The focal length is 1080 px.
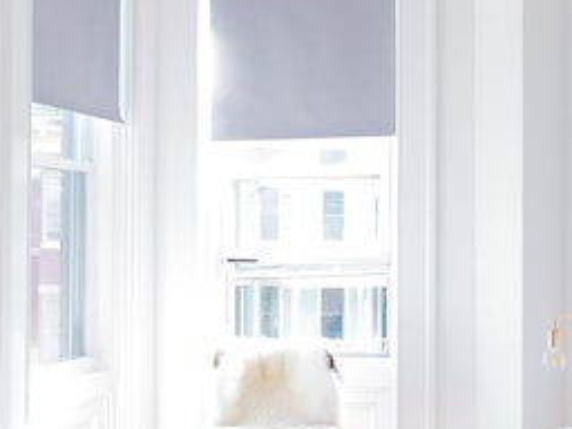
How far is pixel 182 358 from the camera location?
4411 mm

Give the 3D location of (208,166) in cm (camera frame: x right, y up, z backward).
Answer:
(-31, 20, -449)

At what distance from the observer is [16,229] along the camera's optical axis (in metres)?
3.51

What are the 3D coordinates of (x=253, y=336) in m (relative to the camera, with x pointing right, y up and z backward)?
(-0.13, -0.51, -4.51)

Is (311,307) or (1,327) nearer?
(1,327)

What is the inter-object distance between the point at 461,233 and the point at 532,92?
0.62 meters

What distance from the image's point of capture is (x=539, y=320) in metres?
3.86

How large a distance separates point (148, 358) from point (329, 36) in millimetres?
1487

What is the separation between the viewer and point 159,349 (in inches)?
175

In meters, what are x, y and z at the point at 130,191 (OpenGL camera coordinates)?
(-0.60, 0.09, -4.32)

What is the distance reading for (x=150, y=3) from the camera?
4.41 metres

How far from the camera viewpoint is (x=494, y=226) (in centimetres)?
399

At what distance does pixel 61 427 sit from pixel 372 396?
1.22m

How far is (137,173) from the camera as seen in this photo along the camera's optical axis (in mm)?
4331

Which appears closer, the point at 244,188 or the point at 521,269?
the point at 521,269

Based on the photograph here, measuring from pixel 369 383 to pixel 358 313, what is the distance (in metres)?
0.29

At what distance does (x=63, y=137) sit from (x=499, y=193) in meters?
1.62

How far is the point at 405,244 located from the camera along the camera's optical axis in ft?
13.8

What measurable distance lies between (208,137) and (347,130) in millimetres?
573

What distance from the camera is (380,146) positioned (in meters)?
4.40
